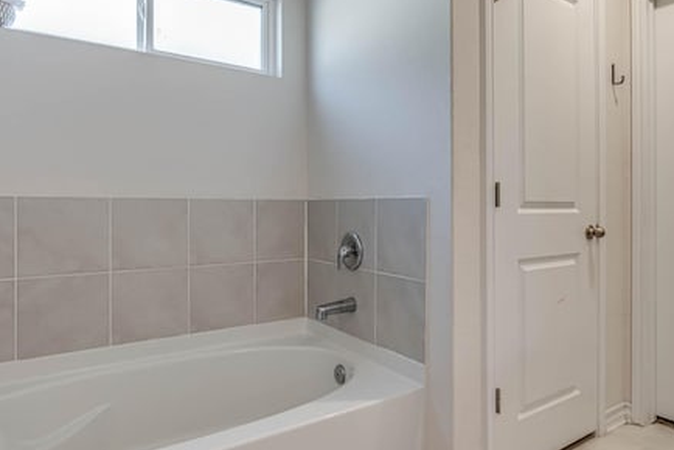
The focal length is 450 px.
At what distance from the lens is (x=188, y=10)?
2180 mm

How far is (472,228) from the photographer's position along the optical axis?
1.47 metres

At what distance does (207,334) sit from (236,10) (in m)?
1.58

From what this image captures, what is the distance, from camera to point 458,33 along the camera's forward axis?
1.43m

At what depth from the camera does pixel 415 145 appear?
1.58m

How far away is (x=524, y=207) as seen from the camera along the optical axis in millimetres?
1604

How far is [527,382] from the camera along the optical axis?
1608mm

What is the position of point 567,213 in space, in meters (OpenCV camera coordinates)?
(0.95, -0.05, 1.73)

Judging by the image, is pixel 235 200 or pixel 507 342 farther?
pixel 235 200

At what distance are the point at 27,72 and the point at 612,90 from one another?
2378 mm

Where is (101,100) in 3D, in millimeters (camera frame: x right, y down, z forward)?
(-919, -496, 1878)

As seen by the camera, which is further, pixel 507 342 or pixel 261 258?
pixel 261 258

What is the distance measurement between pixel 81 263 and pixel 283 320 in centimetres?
91

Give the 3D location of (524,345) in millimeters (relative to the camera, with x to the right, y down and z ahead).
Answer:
(701, 448, 1598)

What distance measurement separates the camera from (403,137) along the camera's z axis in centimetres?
164

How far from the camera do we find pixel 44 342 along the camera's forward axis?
1809mm

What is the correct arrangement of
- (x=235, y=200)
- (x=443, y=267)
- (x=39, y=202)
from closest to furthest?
(x=443, y=267)
(x=39, y=202)
(x=235, y=200)

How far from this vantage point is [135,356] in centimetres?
196

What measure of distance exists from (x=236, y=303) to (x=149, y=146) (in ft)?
2.60

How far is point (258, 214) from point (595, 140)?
1.58 metres

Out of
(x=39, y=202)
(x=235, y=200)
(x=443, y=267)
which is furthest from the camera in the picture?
(x=235, y=200)

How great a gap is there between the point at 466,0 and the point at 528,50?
33 cm
